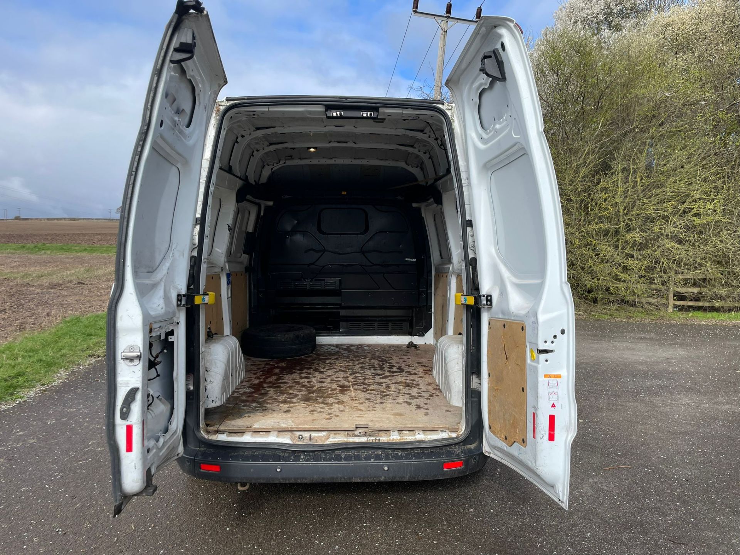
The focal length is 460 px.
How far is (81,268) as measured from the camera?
643 inches

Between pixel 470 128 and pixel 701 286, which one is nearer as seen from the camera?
pixel 470 128

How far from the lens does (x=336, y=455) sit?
2.34 m

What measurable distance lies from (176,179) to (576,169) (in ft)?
30.0

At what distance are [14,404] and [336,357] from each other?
3.22 m

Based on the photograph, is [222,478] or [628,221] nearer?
[222,478]

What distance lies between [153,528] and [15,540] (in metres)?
0.67

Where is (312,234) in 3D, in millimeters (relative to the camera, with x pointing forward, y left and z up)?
(5039, 628, 467)

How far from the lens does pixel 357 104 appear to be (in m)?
2.67

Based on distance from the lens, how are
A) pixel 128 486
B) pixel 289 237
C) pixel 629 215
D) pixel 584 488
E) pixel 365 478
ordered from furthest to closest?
pixel 629 215 → pixel 289 237 → pixel 584 488 → pixel 365 478 → pixel 128 486

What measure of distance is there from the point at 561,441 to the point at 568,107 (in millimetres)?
9695

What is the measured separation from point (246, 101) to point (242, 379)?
2.10m

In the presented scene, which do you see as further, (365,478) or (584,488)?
(584,488)

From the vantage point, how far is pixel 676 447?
3.68 metres

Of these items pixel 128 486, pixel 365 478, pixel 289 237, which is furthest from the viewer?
pixel 289 237

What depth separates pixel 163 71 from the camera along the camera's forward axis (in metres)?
2.04

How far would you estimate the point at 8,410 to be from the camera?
4375 mm

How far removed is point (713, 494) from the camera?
9.67 ft

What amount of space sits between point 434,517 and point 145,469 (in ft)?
5.23

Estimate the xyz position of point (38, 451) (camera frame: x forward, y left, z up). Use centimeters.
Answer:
(348, 251, -132)

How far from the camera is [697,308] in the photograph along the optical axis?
1041cm

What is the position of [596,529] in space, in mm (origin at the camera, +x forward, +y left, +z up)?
(2551, -1255, -1399)

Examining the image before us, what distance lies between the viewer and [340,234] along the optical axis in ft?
16.6
